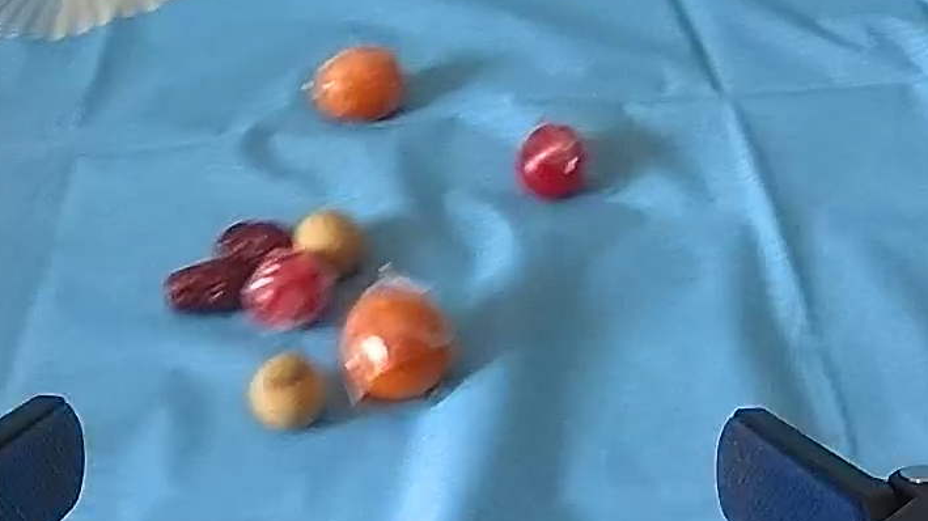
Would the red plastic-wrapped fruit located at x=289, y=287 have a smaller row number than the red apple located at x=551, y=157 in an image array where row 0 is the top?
no
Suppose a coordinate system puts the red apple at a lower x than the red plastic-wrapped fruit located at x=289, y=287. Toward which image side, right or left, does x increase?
left
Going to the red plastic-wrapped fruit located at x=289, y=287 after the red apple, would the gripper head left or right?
left
